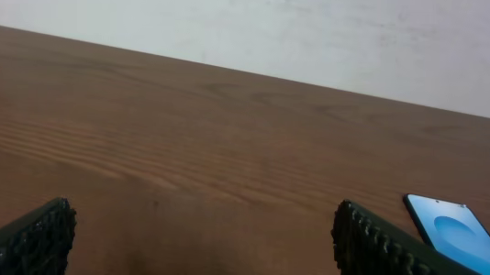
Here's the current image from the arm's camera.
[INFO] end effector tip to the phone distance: 36 centimeters
